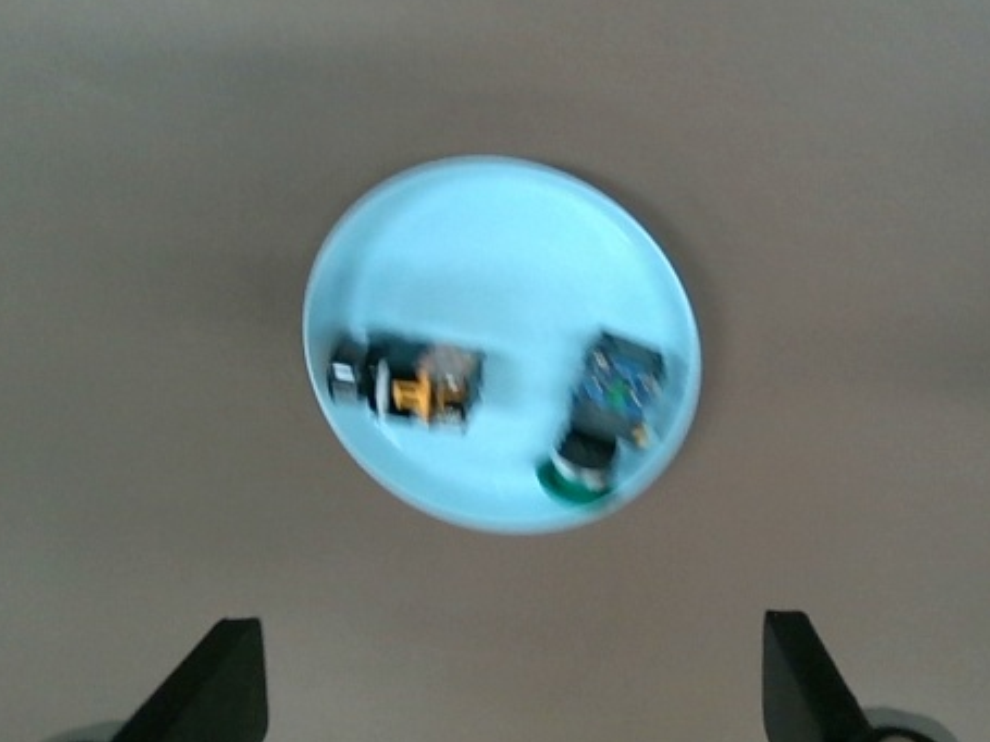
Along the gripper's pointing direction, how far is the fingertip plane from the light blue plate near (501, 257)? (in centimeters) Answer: 23.4 cm.
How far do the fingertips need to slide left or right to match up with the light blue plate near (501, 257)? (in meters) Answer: Left: 0.023 m.
